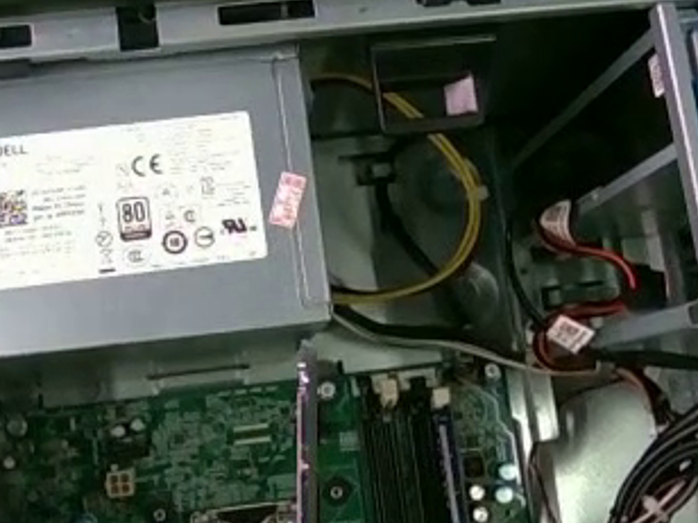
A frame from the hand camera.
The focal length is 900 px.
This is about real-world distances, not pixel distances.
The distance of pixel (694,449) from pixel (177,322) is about 204 mm.
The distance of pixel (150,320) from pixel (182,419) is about 144 mm.
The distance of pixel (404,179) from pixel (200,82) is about 178 mm.
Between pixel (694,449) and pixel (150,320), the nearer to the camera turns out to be pixel (150,320).
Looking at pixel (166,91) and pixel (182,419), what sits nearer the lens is pixel (166,91).
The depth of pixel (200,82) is 254 mm.
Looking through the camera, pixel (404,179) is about 419 mm away.
